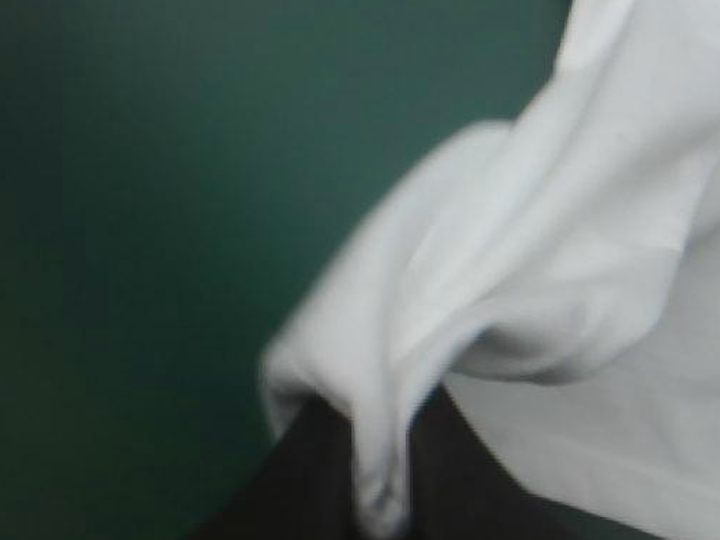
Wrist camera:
1. For the point at (x=316, y=420) and the point at (x=707, y=272), which is farther from the camera? Reply in plain English.
The point at (x=707, y=272) is the more distant one.
2. For the point at (x=455, y=123) and the point at (x=436, y=479), which is farther from the camera? Reply in plain English.
The point at (x=455, y=123) is the more distant one.
3. For the point at (x=519, y=515) and the point at (x=646, y=513), which is farther from the camera? Reply in plain English.
The point at (x=646, y=513) is the more distant one.
4. what is distance of the point at (x=419, y=479) to the camera
Reply in plain English.
8.4 cm.
